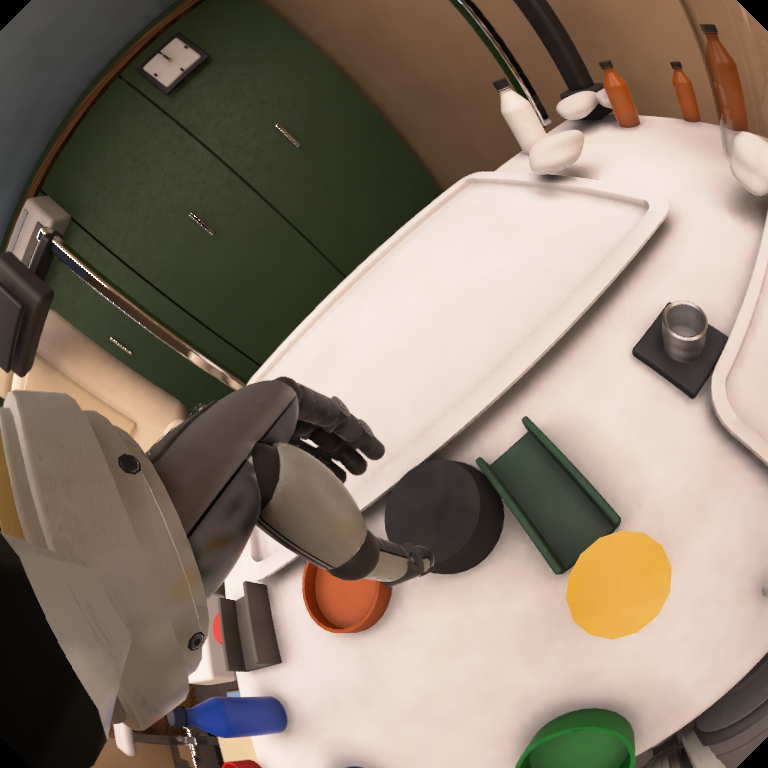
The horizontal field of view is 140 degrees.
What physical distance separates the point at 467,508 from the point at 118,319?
2.651 m

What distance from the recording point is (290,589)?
30.5cm

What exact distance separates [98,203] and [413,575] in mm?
2635

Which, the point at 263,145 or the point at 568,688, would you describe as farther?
the point at 263,145

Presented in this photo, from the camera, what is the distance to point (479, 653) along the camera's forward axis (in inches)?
6.43

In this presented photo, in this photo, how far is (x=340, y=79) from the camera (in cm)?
139.4

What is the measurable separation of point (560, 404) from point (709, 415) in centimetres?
13.2

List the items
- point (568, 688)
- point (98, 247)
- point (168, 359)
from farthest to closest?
point (168, 359), point (98, 247), point (568, 688)

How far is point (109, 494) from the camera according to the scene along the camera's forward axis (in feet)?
0.089

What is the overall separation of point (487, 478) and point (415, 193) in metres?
2.368

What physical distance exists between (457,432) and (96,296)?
8.746 ft

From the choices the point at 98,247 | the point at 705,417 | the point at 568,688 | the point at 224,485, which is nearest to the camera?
the point at 224,485

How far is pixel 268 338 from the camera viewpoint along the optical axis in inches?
91.06

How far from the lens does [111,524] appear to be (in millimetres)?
25

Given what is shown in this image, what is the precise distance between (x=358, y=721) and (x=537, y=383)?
36.0 centimetres

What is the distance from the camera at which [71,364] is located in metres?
0.669

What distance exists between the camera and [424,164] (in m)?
1.975

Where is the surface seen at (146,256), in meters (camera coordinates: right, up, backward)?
(-1.656, 0.889, -1.625)

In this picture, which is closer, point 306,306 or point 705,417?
point 705,417

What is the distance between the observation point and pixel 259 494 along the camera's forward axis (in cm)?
6.6

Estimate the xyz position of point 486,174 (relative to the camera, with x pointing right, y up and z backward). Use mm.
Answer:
(205, 419, -509)

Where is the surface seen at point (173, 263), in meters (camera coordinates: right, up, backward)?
(-1.468, 0.840, -1.738)

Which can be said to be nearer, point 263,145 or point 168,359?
point 263,145
